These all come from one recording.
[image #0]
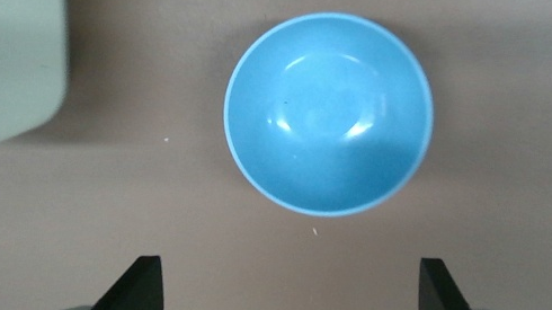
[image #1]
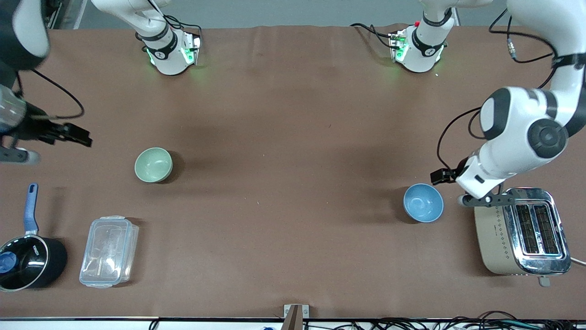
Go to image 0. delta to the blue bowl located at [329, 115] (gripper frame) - Right by 2 cm, then up by 5 cm, then forward by 17 cm
